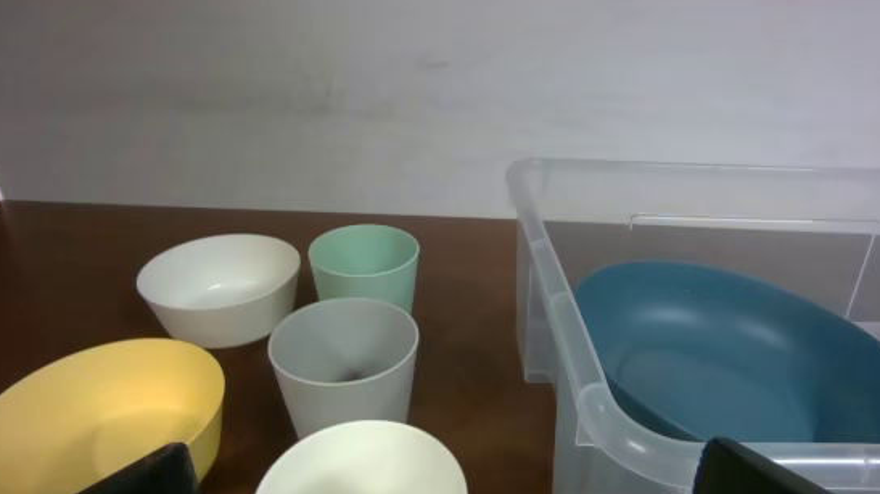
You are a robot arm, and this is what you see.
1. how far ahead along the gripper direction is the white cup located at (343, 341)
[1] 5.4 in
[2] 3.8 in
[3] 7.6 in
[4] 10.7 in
[3]
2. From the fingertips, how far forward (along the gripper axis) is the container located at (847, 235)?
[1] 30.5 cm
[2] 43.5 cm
[1]
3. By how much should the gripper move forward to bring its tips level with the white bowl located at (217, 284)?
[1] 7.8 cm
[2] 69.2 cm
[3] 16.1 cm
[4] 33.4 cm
[4]
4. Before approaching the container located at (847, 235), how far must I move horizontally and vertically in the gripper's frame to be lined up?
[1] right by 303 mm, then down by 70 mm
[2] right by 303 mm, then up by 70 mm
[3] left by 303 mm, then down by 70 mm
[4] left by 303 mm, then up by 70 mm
[1]
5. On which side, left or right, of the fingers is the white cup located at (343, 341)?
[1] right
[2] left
[2]
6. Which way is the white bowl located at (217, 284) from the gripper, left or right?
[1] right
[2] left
[2]
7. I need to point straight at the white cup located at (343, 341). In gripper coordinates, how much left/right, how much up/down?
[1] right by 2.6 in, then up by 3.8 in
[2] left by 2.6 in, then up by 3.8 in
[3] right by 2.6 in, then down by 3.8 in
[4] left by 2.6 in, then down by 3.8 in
[4]
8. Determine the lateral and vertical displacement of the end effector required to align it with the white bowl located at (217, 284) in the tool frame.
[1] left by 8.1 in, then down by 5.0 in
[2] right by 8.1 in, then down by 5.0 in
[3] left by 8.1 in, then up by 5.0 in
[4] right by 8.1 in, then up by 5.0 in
[1]
